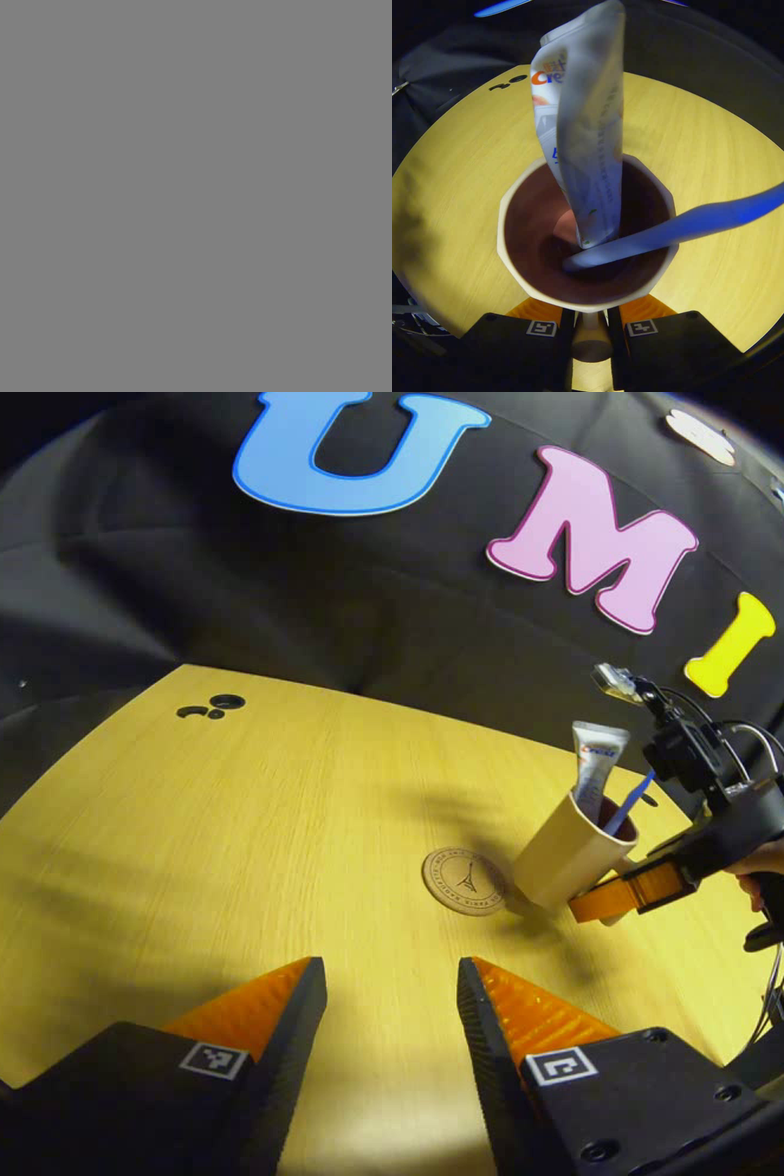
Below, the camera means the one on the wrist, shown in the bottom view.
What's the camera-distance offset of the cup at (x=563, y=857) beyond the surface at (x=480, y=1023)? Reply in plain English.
Roughly 18.9 cm.
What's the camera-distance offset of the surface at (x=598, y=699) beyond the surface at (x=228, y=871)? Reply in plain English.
Roughly 38.0 cm.
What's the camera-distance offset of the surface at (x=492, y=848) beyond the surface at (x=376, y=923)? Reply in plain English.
Roughly 13.0 cm.
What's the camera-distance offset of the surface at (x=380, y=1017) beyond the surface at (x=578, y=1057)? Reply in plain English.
Roughly 15.6 cm.
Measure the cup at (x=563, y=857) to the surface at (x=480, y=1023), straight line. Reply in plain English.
Best guess: 22.1 cm.
